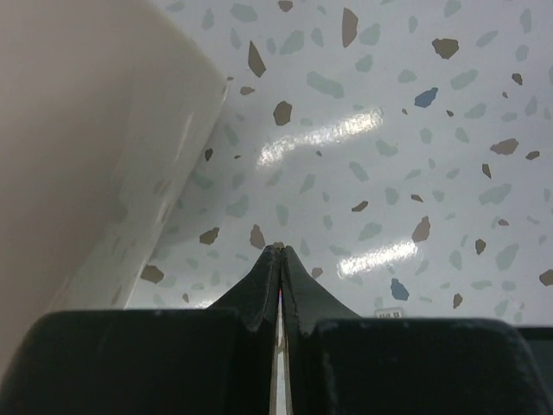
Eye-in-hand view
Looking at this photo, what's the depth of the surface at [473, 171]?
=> 265 mm.
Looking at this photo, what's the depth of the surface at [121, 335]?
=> 32 mm.
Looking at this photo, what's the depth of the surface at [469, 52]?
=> 252 mm.
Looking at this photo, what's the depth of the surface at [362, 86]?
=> 260 mm.
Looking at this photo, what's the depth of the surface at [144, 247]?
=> 280 mm.
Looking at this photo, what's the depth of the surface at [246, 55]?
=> 261 mm.
